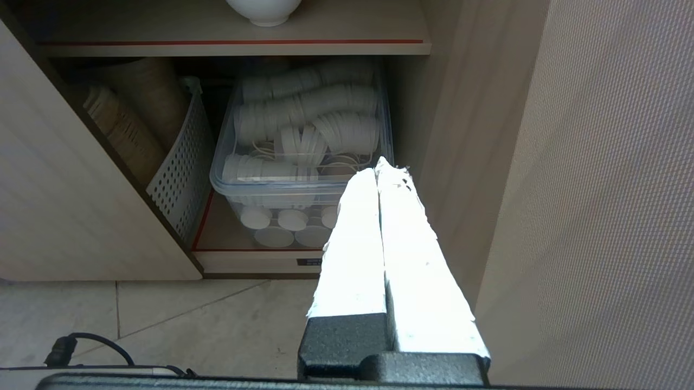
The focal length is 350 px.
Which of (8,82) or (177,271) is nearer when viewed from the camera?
(8,82)

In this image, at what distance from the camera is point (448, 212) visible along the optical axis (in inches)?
15.16

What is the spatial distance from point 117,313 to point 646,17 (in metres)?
0.916

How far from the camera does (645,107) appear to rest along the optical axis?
14.4cm

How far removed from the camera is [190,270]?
2.274 feet

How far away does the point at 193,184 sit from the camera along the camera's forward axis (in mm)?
744

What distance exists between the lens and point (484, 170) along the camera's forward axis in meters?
0.293

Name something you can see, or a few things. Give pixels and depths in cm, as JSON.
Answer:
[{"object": "open door", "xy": [612, 190], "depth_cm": 16.4}, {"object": "white perforated basket", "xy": [181, 163], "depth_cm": 68.3}]

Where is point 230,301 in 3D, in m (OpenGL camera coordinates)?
(-0.256, -0.228, -0.757)

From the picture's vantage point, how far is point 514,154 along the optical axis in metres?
0.243

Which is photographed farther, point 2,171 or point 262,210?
point 262,210

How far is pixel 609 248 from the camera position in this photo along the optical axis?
0.171 meters

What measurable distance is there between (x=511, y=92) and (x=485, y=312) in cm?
19.3

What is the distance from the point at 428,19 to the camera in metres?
0.429

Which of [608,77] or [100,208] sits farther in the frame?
[100,208]

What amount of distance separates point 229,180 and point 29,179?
0.845 feet

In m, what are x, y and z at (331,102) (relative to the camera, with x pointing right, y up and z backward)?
(-0.034, 0.189, -0.697)

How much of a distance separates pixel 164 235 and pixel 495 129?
54.0 cm
